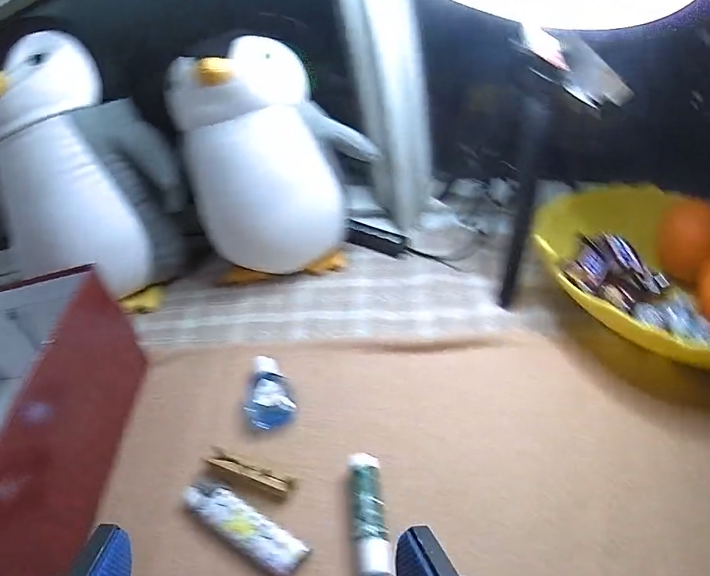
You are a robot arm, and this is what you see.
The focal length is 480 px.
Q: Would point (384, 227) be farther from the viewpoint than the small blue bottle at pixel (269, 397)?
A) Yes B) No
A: A
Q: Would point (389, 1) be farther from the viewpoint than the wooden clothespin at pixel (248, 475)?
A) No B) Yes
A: B
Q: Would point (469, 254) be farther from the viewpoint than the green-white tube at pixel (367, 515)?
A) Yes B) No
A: A
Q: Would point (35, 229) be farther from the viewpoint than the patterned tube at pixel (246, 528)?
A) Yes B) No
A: A
